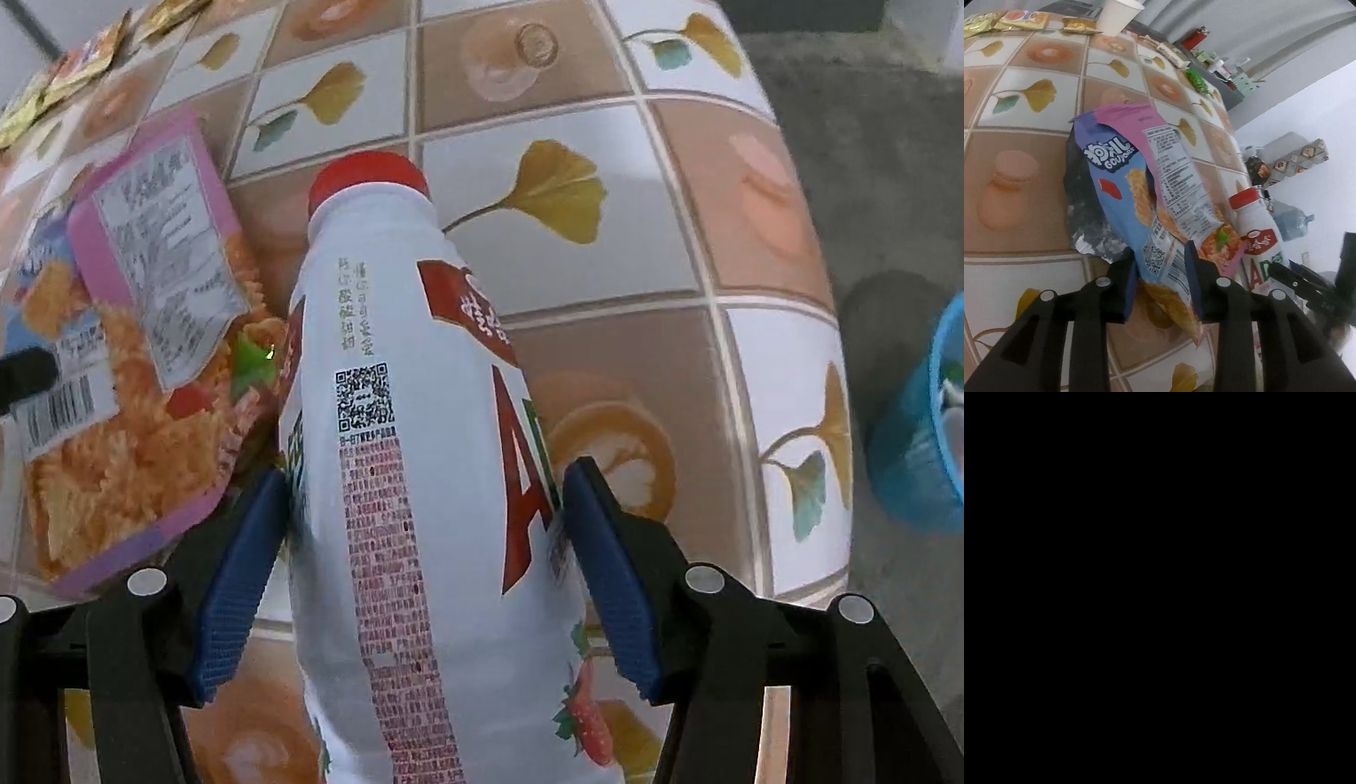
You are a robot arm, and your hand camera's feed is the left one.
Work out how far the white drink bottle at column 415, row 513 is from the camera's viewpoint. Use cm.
Along the camera's viewing axis, the white drink bottle at column 415, row 513 is 9.6 cm out.
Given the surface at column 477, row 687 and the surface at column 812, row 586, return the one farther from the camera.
Comparing the surface at column 812, row 586 and the surface at column 477, row 687, the more distant object is the surface at column 812, row 586.
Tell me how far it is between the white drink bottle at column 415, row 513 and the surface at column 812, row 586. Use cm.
Going straight from the white drink bottle at column 415, row 513 to the surface at column 812, row 586 covers 12.2 cm.
